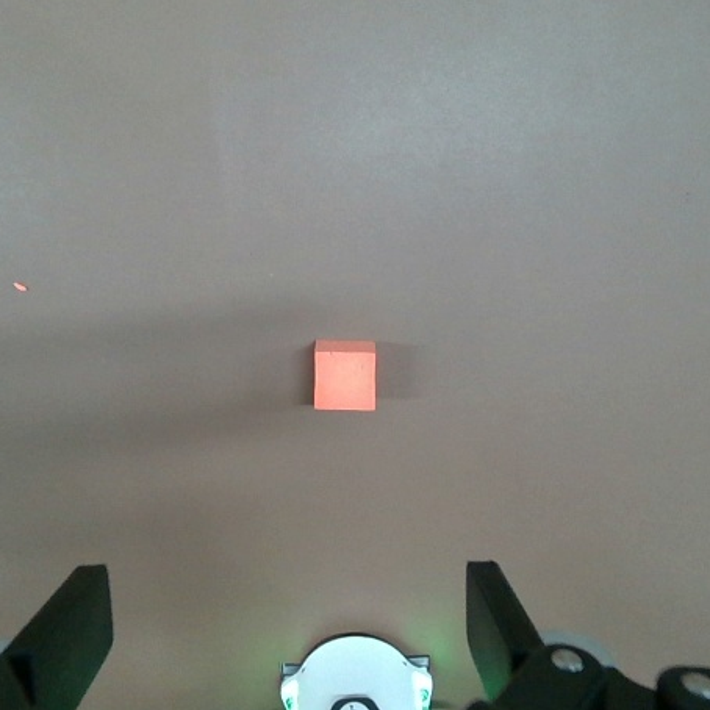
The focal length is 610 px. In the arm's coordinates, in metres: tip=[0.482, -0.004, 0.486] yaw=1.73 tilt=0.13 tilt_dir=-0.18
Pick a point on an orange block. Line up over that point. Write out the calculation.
Orange block: pixel (344, 377)
Where the gripper would land: (333, 298)
Error right in the picture ≈ 0.012 m
Error up in the picture ≈ -0.071 m
Picture right, in the arm's axes = (cos(yaw), sin(yaw)) = (cos(1.73), sin(1.73)) = (-0.159, 0.987)
Picture up, in the arm's axes = (-sin(yaw), cos(yaw)) = (-0.987, -0.159)
Move = error right × picture right + error up × picture up = 0.012 × (-0.159, 0.987) + (-0.071) × (-0.987, -0.159) = (0.068, 0.023) m
Goal = tip + move = (0.482, -0.004) + (0.068, 0.023) = (0.550, 0.019) m
Distance to move = √(0.068² + 0.023²) = 0.072 m
Lined up already (within 0.02 m)? 0.072 ≥ 0.02, so no
